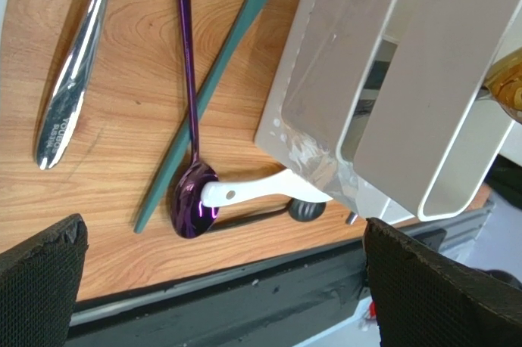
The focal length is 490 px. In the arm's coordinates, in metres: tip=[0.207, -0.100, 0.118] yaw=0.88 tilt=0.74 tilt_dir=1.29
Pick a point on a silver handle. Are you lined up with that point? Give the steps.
Silver handle: at (75, 70)
Spot straight below the gripper: (67, 98)
Offset right in the picture: about 0.006 m
Offset up in the picture: about 0.011 m
Picture right, in the arm's axes = (cos(yaw), sin(yaw)) = (cos(0.88), sin(0.88)) = (0.637, 0.771)
Picture up, in the arm's axes = (-sin(yaw), cos(yaw)) = (-0.771, 0.637)
Move = offset right * picture right + offset up * picture up = 0.006 * (0.637, 0.771) + 0.011 * (-0.771, 0.637) = (-0.005, 0.012) m
Target = tip + move = (0.207, -0.100) + (-0.005, 0.012) = (0.202, -0.088) m
Length of the move = sqrt((-0.005)^2 + 0.012^2) = 0.013 m
Lined up (within 0.02 m)? 0.013 < 0.02, so yes
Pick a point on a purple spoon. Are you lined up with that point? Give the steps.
Purple spoon: at (186, 25)
Spot straight below the gripper: (67, 98)
Offset right in the picture: about 0.066 m
Offset up in the picture: about 0.019 m
Picture right, in the arm's axes = (cos(yaw), sin(yaw)) = (cos(0.88), sin(0.88)) = (0.637, 0.771)
Picture up, in the arm's axes = (-sin(yaw), cos(yaw)) = (-0.771, 0.637)
Move = offset right * picture right + offset up * picture up = 0.066 * (0.637, 0.771) + 0.019 * (-0.771, 0.637) = (0.027, 0.063) m
Target = tip + move = (0.207, -0.100) + (0.027, 0.063) = (0.234, -0.037) m
Length of the move = sqrt(0.027^2 + 0.063^2) = 0.069 m
Lined up (within 0.02 m)? 0.069 >= 0.02, so no
